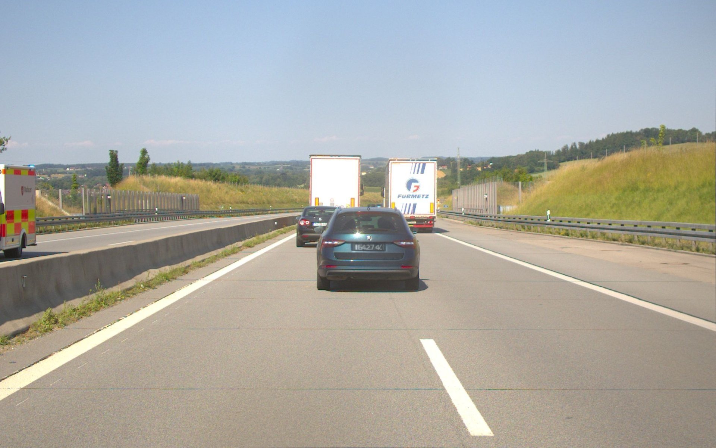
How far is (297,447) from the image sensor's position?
26.3 ft

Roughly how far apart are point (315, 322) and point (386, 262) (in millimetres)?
3924

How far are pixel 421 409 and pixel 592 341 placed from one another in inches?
205

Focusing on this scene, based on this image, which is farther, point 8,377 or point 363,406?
point 8,377

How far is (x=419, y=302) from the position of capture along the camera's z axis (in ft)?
64.1

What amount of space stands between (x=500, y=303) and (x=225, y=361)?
814cm

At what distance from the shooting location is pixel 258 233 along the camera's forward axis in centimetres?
4829

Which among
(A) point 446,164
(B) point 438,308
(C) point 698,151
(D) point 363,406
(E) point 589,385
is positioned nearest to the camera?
(D) point 363,406

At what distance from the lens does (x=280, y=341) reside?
14.2 meters

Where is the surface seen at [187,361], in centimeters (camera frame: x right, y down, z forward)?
(-161, 135, 1223)

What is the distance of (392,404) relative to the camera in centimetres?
973

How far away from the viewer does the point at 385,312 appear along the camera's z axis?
17.9 m

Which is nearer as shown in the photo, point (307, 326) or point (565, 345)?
point (565, 345)

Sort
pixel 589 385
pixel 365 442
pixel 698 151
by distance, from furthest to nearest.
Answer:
1. pixel 698 151
2. pixel 589 385
3. pixel 365 442

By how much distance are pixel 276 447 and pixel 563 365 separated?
498 centimetres

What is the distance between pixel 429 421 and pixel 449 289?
46.2ft

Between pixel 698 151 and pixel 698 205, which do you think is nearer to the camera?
pixel 698 205

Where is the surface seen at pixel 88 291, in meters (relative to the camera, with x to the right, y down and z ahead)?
(-3.87, 1.04, 18.55)

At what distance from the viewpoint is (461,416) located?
9.20 metres

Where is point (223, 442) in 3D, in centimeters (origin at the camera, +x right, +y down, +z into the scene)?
(-85, 142, 822)

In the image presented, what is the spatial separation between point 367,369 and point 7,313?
473cm

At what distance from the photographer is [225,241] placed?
37.4 meters

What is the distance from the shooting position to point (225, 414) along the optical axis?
9270 mm
